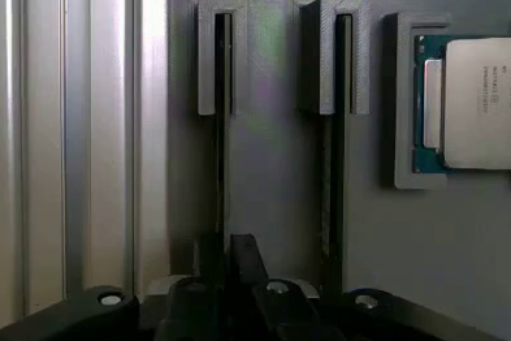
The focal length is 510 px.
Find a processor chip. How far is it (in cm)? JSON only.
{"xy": [494, 103], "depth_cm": 16.2}
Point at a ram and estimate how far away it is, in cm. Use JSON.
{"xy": [220, 111], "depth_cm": 16.1}
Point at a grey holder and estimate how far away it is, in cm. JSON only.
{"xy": [275, 177], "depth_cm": 17.7}
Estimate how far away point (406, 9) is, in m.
0.174
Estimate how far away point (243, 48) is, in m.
0.167
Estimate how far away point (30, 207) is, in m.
0.184
